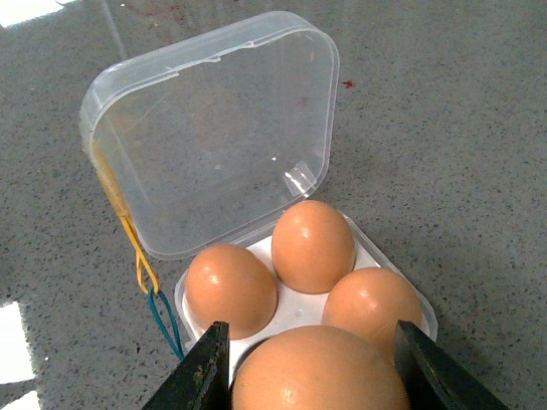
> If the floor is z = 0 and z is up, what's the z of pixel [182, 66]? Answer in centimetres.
13.7 centimeters
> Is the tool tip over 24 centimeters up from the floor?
No
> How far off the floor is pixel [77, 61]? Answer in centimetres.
0.0 centimeters
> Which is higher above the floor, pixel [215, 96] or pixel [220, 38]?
Pixel [220, 38]
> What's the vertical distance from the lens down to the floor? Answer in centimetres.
20.1 centimeters
